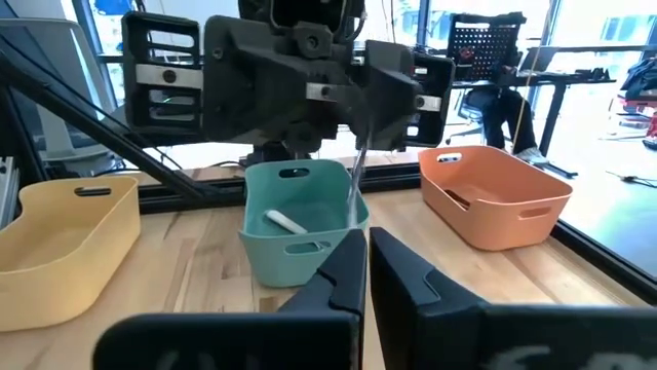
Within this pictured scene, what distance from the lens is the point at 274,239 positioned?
1.086ft

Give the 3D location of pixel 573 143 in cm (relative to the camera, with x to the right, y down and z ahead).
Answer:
(246.7, -43.0, 341.5)

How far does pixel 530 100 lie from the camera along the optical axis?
9.763 ft

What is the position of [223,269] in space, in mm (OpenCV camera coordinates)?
(-136, 104, 406)

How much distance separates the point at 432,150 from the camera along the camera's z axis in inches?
22.14

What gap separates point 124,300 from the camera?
0.358 metres

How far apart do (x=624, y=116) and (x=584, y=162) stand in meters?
1.553

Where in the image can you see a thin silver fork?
[355,185]

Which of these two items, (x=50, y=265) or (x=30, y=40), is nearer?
(x=50, y=265)

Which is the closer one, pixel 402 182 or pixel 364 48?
pixel 364 48

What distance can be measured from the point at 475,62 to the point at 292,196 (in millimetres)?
1996

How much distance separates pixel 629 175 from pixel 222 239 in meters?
3.438

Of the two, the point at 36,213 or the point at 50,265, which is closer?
the point at 50,265

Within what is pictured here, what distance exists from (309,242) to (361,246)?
0.258m

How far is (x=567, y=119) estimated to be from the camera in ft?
11.368

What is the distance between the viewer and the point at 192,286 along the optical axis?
37.9 centimetres

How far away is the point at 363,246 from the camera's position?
0.290 ft

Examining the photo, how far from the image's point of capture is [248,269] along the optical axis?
0.406m
